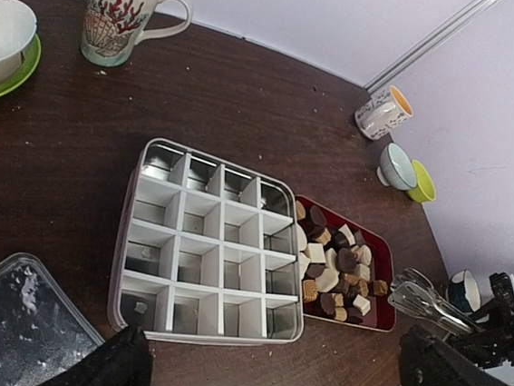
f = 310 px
Query: Which half of the picture would contain the part of the green saucer at (27, 69), right or left, after a flip that keeps the top and bottom edges where they are?
Result: right
Query: If this image were rotated 180 degrees, which side of the gripper would the chocolate at (315, 269) be on, right or left?
Result: left
